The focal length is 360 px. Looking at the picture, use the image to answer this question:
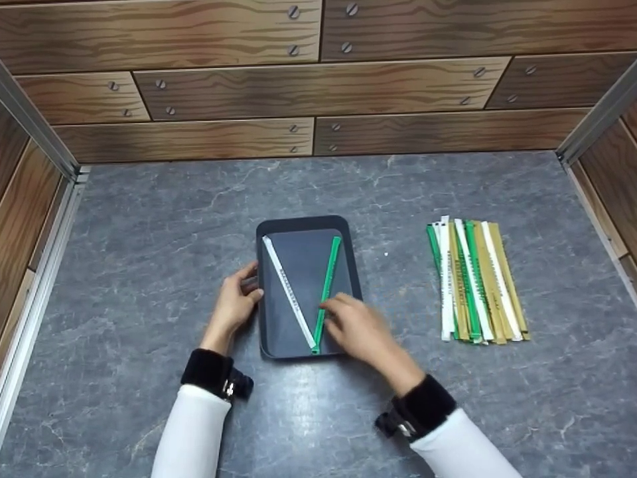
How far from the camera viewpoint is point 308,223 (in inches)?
28.47

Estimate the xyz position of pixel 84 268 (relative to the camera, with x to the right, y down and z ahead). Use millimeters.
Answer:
(-476, 60, 686)

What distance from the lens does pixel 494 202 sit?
0.823 metres

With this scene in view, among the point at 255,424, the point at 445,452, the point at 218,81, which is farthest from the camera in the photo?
the point at 218,81

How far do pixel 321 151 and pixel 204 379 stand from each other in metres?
0.569

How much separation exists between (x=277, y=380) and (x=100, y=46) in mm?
655

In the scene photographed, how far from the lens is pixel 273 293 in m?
0.682

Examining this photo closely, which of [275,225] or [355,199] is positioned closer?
[275,225]

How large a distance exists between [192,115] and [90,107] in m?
0.209

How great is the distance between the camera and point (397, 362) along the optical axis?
20.45 inches

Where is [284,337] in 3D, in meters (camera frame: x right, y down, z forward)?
(-0.061, 0.175, 0.643)

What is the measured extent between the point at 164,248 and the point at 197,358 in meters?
0.287

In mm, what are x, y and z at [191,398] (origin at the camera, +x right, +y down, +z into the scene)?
(-174, 220, 484)

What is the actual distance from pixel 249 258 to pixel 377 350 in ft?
1.038

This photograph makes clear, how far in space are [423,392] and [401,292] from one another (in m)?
0.232

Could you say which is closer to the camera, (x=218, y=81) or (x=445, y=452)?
(x=445, y=452)

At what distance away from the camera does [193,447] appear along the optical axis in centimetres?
45.5

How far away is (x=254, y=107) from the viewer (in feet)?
2.432

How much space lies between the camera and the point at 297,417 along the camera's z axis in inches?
23.24

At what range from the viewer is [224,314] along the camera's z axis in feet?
1.823

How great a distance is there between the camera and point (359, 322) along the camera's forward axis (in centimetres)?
55.0

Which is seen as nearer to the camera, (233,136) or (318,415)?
(318,415)

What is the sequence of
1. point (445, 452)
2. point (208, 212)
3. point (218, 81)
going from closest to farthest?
point (445, 452) < point (218, 81) < point (208, 212)
